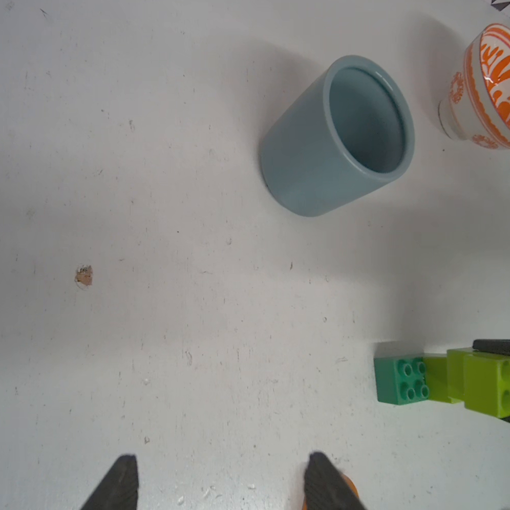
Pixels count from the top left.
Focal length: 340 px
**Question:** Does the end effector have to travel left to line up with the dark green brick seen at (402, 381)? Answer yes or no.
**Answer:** no

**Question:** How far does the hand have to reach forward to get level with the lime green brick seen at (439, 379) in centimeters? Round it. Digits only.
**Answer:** 14

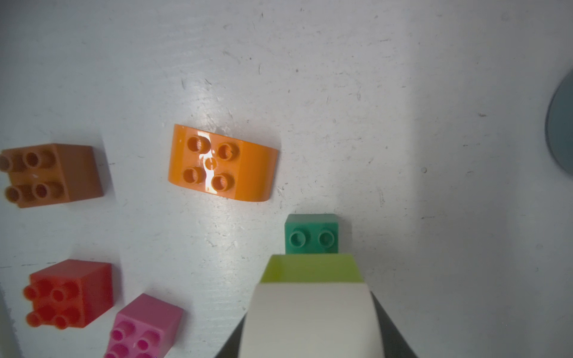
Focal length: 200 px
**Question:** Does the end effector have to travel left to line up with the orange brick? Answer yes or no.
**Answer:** yes

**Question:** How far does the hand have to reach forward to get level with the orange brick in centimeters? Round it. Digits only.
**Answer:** 5

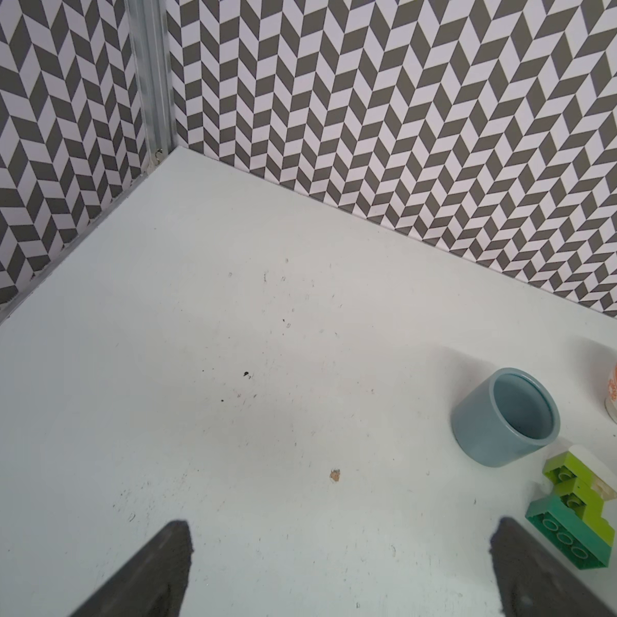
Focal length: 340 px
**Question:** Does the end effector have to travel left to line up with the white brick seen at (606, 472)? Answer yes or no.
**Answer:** no

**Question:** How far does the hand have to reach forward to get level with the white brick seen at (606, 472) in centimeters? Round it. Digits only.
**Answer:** 20

